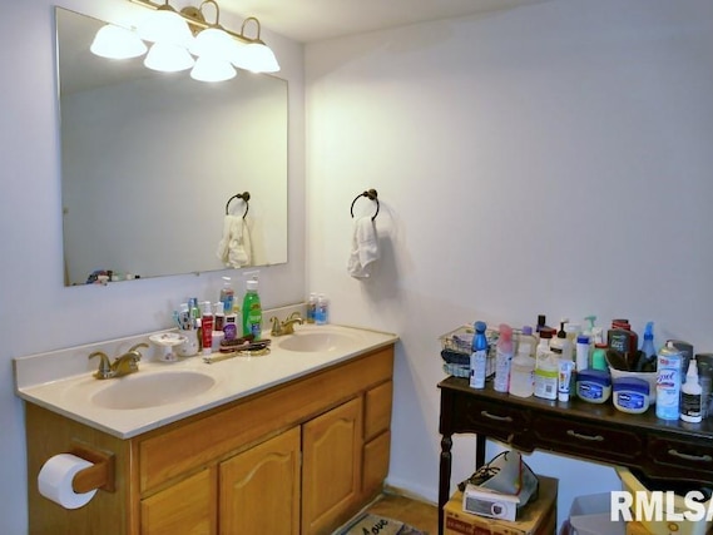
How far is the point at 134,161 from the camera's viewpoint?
2.06m

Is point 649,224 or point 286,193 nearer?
point 649,224

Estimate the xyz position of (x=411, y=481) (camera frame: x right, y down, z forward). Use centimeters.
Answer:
(26, 102, 263)

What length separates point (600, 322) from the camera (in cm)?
214

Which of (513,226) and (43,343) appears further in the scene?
(513,226)

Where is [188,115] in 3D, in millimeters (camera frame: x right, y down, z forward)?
(-687, -620, 2239)

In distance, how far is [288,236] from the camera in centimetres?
275

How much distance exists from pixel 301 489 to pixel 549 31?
78.7 inches

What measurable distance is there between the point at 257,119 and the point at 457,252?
3.59ft

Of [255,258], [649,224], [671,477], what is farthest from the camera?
[255,258]

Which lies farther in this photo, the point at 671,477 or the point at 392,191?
the point at 392,191

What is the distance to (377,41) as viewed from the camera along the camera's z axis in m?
2.55

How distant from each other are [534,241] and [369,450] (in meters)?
1.17

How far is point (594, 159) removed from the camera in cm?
212

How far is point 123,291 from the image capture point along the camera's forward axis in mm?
2017

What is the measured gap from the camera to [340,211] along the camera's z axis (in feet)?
8.92

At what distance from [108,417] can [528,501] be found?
1.46m

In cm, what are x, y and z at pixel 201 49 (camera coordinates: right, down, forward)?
(-60, -84, 210)

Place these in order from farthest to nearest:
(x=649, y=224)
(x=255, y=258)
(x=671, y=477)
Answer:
(x=255, y=258)
(x=649, y=224)
(x=671, y=477)

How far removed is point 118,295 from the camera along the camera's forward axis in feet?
6.56

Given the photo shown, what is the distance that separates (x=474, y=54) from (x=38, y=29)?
1622 millimetres

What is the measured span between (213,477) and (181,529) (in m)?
0.17

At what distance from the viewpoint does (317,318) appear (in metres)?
2.75
